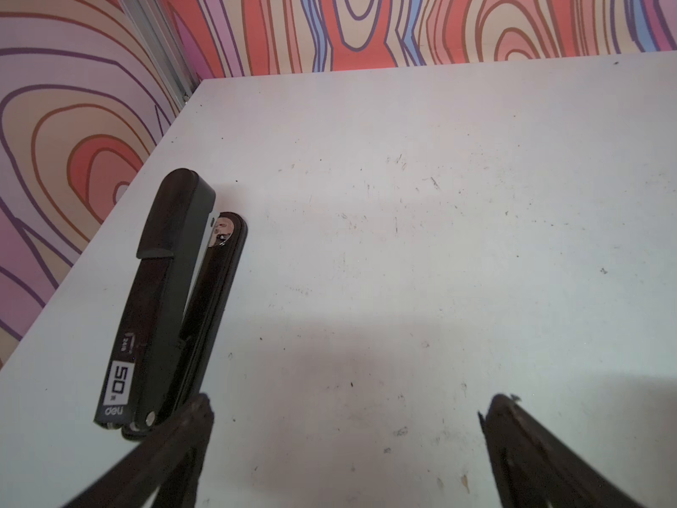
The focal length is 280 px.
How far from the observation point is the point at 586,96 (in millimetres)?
294

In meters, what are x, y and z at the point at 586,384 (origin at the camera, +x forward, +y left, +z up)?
(0.154, -0.138, -0.068)

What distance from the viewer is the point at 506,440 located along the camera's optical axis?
81 mm

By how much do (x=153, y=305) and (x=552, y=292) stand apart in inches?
9.74

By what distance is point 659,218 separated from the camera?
0.670 feet

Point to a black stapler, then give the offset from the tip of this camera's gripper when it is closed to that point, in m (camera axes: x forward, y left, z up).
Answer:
(167,299), offset (0.072, 0.102, 0.024)

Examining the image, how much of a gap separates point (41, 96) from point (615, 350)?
0.496m

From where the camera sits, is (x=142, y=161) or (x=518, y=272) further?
(x=142, y=161)

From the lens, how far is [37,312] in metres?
0.272

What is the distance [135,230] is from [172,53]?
0.288 meters

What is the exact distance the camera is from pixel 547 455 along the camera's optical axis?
0.066 m

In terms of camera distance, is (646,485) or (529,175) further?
(529,175)

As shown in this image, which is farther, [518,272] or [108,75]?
[108,75]

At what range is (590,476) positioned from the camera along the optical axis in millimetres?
60

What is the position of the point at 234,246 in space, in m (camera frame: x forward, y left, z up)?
(0.229, 0.083, 0.006)

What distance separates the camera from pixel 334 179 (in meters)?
0.270

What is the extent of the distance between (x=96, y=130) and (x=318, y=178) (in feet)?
0.871

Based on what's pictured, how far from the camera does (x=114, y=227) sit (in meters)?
0.269
